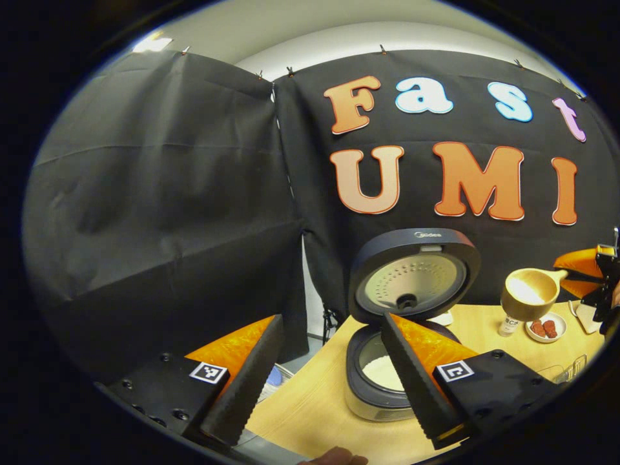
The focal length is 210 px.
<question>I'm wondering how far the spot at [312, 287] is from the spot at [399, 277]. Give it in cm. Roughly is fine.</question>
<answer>95 cm</answer>
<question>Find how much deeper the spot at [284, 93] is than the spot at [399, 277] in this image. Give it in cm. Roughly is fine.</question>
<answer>63 cm</answer>
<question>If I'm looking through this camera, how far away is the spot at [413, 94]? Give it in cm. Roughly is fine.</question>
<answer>59 cm</answer>
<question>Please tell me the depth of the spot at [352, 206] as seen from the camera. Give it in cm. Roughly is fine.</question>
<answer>90 cm</answer>
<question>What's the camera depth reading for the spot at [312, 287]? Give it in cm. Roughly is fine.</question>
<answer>122 cm</answer>
